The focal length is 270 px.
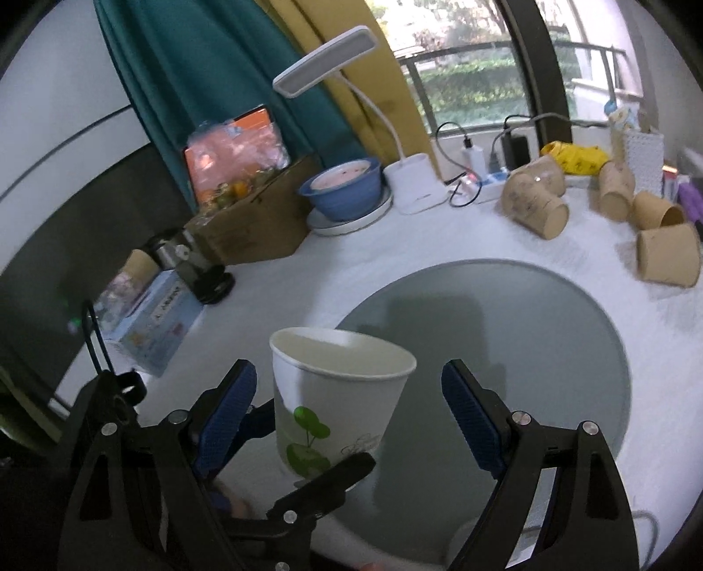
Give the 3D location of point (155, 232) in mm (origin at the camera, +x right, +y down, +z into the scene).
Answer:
(-455, -131, 513)

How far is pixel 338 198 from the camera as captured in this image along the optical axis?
17.62 inches

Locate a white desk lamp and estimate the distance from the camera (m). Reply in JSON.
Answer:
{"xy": [412, 179], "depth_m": 0.457}

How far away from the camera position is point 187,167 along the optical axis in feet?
1.710

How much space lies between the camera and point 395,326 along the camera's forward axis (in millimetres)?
283

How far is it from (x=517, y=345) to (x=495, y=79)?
196.0 cm

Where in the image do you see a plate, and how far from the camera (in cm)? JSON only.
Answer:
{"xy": [354, 225], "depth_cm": 46.8}

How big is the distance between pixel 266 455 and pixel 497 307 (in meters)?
0.273

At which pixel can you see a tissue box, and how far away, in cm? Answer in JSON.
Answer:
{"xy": [149, 325], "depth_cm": 37.3}

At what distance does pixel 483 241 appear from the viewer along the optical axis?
329 millimetres

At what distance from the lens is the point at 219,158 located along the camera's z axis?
0.502m

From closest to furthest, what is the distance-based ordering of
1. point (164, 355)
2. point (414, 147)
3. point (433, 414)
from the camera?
point (433, 414)
point (164, 355)
point (414, 147)

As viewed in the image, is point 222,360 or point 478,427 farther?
point 222,360

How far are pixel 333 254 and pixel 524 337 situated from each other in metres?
0.321

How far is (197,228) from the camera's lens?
0.535 metres

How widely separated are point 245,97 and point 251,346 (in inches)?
21.47

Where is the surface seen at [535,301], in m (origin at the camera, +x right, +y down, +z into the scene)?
(0.190, 0.014, 0.226)

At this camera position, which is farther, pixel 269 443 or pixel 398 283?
pixel 398 283

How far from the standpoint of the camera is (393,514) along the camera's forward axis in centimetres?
14.3

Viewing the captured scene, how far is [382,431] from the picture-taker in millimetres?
113

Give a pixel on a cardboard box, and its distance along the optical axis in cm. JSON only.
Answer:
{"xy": [255, 220], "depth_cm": 45.3}
